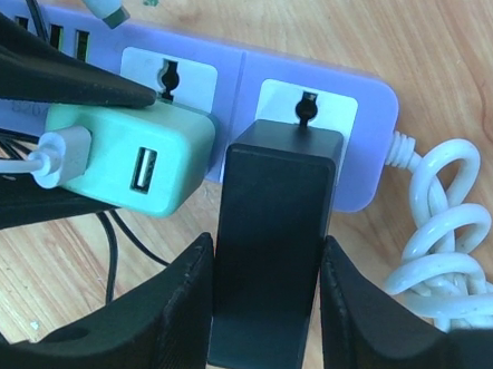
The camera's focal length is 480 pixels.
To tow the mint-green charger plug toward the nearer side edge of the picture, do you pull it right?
no
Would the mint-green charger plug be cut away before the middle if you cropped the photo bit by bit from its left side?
yes
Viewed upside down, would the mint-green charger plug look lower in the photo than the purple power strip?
no
